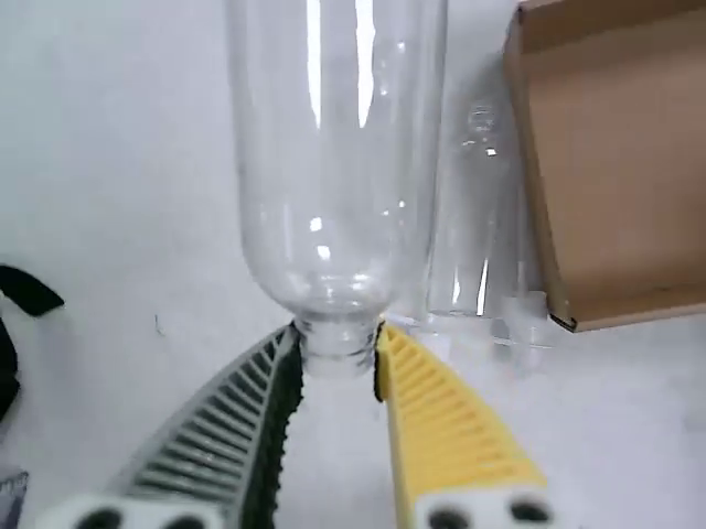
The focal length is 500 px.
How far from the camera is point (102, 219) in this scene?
317 millimetres

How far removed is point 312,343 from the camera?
0.124m

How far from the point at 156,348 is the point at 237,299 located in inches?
2.43

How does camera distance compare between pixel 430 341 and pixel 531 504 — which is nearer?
pixel 531 504

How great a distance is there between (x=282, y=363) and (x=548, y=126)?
0.224 meters

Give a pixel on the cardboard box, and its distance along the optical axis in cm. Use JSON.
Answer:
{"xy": [619, 166], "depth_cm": 26.7}

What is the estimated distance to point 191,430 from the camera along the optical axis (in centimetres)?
9.2

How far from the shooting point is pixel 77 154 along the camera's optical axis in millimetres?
319

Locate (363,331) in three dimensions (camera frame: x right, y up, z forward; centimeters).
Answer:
(0.3, -1.7, 12.4)

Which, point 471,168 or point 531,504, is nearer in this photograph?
point 531,504

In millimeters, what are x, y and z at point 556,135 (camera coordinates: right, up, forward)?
(112, 71, 272)

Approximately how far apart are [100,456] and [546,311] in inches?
11.27

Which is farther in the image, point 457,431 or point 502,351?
point 502,351

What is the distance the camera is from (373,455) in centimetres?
29.1

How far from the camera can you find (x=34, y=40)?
0.323 metres

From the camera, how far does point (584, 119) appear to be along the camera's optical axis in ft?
0.885

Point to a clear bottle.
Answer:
(330, 154)

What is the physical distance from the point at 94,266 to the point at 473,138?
0.246 metres

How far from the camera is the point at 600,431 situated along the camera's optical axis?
0.888 ft
